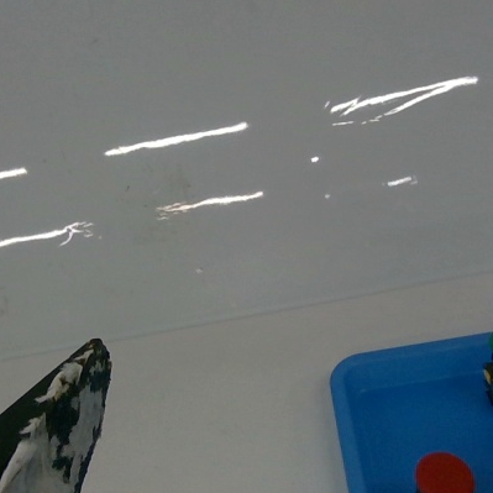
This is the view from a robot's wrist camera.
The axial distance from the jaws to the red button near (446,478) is 12.6 cm.
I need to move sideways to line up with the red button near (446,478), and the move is 10.7 cm right.
